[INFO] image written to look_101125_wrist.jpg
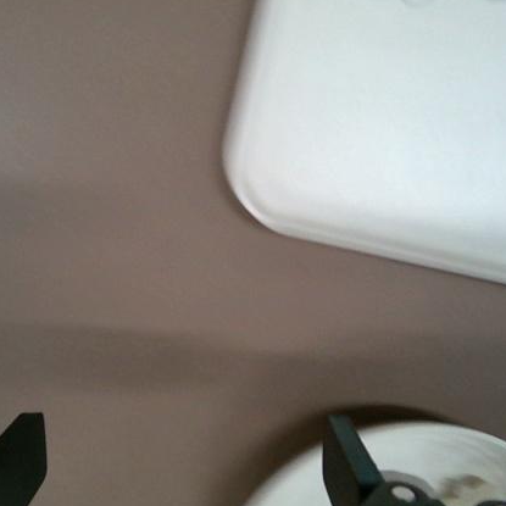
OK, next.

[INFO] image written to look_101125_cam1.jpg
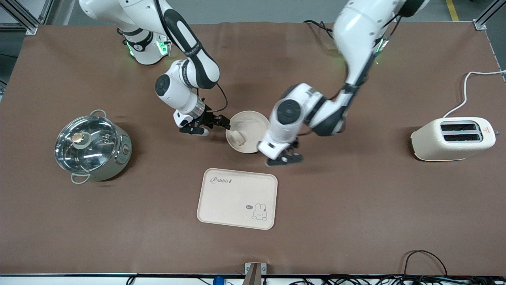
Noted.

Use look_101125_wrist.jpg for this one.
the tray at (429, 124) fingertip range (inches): 7.4
